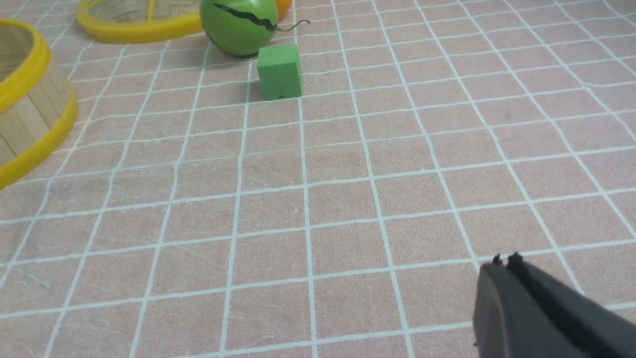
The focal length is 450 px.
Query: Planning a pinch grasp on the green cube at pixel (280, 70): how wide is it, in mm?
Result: 37
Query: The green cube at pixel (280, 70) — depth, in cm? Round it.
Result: 39
